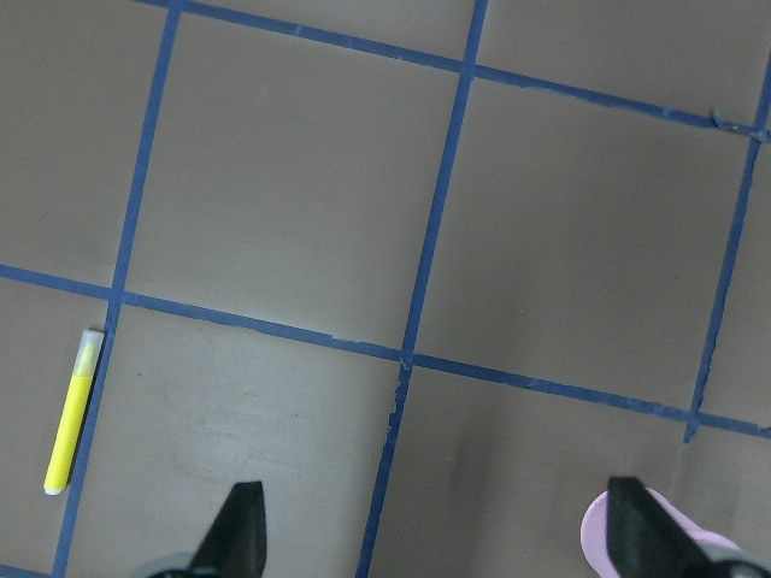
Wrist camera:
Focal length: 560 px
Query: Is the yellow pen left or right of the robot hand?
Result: left
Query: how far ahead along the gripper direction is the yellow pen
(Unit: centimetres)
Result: 27.3
